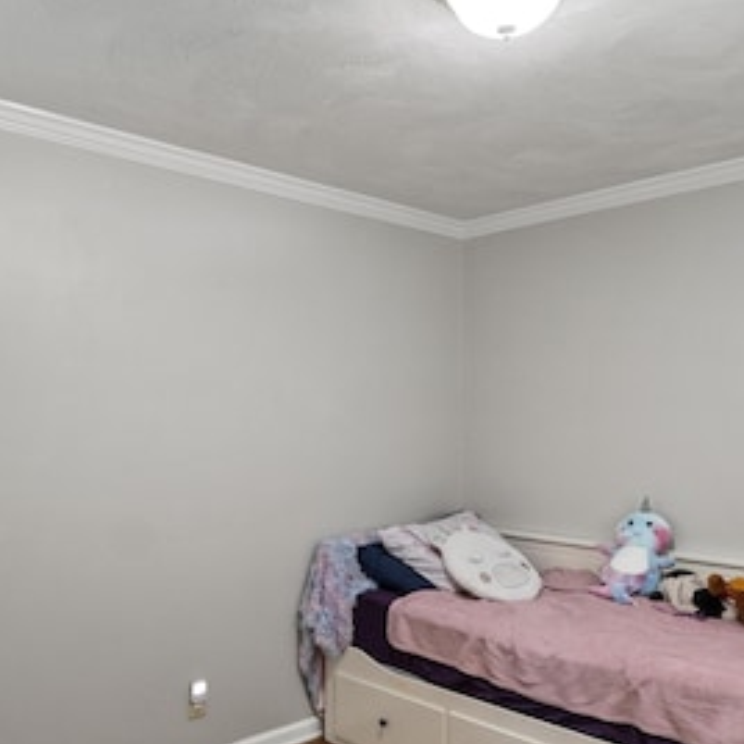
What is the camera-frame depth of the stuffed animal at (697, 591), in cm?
310.1
